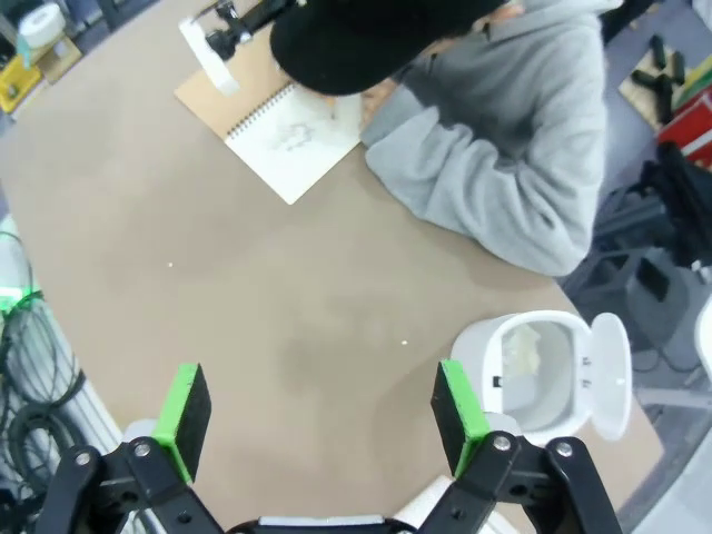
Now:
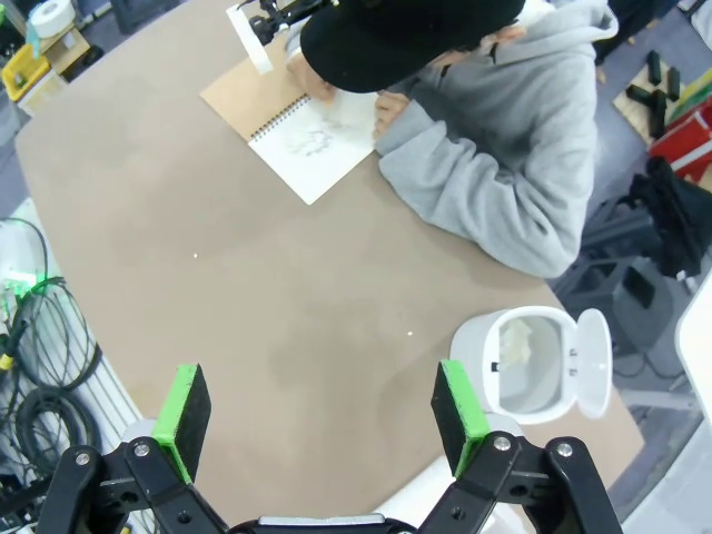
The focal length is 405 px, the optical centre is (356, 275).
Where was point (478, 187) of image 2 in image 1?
[476, 177]
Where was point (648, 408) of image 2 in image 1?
[664, 406]
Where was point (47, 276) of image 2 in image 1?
[32, 290]
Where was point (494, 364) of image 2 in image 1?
[497, 378]
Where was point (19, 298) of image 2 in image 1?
[5, 314]
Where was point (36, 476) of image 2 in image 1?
[29, 493]
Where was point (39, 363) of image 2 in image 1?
[27, 379]
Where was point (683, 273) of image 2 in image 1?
[698, 262]
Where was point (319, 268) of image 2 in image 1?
[303, 274]
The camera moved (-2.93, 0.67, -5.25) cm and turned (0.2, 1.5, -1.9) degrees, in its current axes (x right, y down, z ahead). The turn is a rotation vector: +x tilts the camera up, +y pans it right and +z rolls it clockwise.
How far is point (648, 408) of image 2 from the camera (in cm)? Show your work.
Match in image 1: (664, 406)
Lens distortion: too large to triangulate
Estimated depth ≈ 143.8 cm
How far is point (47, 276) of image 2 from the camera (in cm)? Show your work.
Match in image 1: (32, 290)
Lens distortion: too large to triangulate
Estimated depth ≈ 65.6 cm
